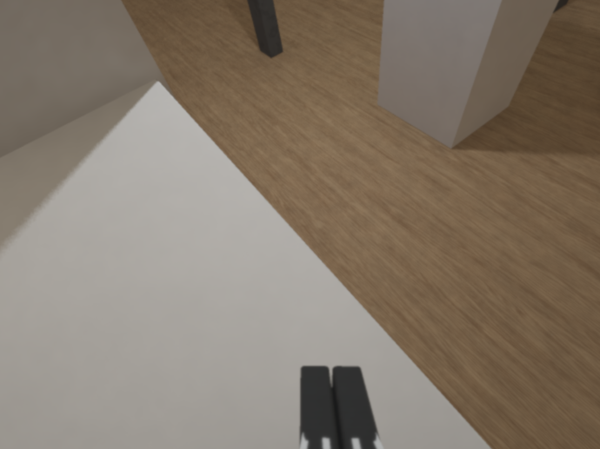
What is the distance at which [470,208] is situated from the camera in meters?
1.08

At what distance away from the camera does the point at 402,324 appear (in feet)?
2.96

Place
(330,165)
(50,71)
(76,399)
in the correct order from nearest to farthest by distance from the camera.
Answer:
1. (76,399)
2. (50,71)
3. (330,165)

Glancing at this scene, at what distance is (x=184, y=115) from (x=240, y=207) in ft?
0.59

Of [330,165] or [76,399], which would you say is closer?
[76,399]

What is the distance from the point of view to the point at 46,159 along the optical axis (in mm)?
383

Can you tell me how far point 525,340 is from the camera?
831 mm

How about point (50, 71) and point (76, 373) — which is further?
point (50, 71)

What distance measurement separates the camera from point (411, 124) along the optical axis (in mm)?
1341

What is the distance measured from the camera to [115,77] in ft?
1.38

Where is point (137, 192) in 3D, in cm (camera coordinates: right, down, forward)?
(-17.1, -3.4, 32.7)

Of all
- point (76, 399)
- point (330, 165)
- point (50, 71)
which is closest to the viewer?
point (76, 399)

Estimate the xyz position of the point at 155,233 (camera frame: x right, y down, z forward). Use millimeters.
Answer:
(-137, 8, 293)

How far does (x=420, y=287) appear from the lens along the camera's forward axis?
0.95 m

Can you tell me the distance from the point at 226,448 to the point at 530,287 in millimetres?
1019

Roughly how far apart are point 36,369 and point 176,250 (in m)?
0.13

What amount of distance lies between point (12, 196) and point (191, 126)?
21.6 centimetres

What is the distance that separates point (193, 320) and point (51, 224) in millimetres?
206

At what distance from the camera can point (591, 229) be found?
97.1 cm

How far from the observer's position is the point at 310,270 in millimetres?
247

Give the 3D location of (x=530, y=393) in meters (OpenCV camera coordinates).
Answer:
(0.580, 0.426, 0.766)

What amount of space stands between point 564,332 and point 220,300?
3.290 feet

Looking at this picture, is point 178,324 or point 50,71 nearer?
point 178,324
